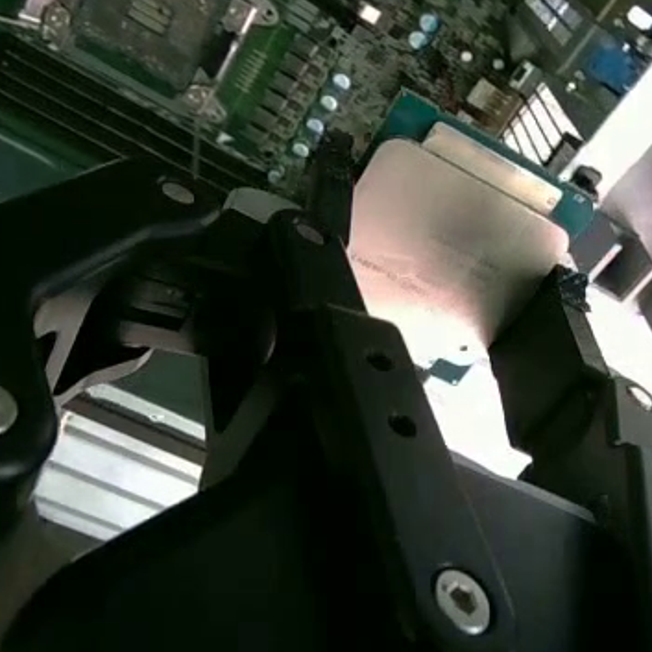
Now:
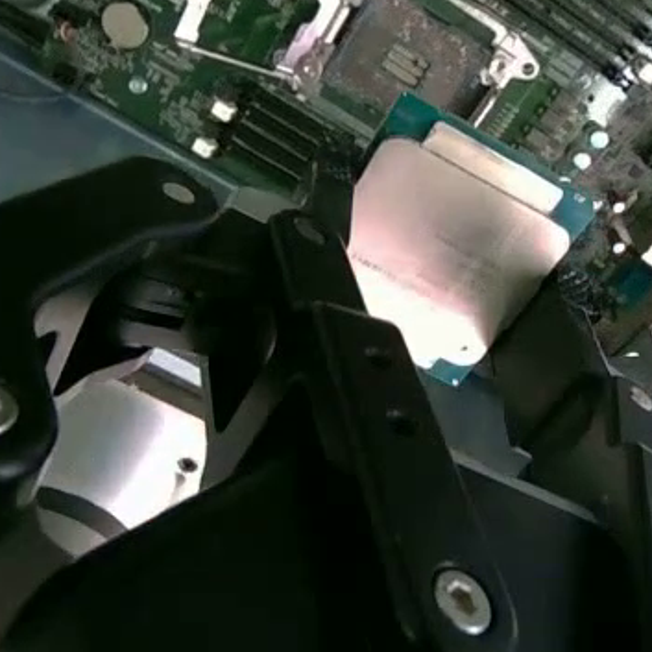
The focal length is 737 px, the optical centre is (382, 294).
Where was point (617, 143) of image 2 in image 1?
[364, 86]
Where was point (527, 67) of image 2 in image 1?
[268, 14]
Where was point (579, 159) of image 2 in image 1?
[326, 102]
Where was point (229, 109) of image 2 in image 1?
out of view
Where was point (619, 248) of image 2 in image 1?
hidden
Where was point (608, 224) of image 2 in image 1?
hidden
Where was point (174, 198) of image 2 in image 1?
on the gripper
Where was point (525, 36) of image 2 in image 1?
out of view
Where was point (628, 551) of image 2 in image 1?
on the gripper
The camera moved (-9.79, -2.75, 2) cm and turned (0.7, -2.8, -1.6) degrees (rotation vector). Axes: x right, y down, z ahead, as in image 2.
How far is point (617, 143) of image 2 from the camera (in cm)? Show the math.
In image 1: (364, 86)
Lens distortion: small
With the camera's turn undone = (364, 86) rotated by (-0.7, 2.8, 1.6) degrees = (406, 96)
Shift in x = 406 - 617 = -211 px
Pixels from centre = 406 - 382 = 24 px
Depth = (focal length × move right - pixels from centre × move ahead) / shift = (737 × (-9.79) - 24 × 2) / (-211) = (-7215.23 - 48) / (-211) = -7263.23 / (-211) = 34.4 cm
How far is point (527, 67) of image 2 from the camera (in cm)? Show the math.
In image 1: (268, 14)
Lens distortion: small
With the camera's turn undone = (268, 14) rotated by (-0.7, 2.8, 1.6) degrees = (313, 23)
Shift in x = 313 - 527 = -214 px
Pixels from centre = 313 - 382 = -69 px
Depth = (focal length × move right - pixels from centre × move ahead) / shift = (737 × (-9.79) - (-69) × 2) / (-214) = (-7215.23 - (-138)) / (-214) = -7077.23 / (-214) = 33.1 cm
